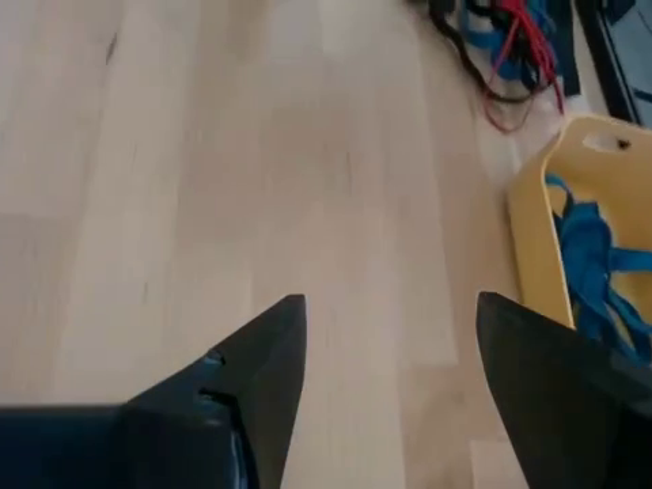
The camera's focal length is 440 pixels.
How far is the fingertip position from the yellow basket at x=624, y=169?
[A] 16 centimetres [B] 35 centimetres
B

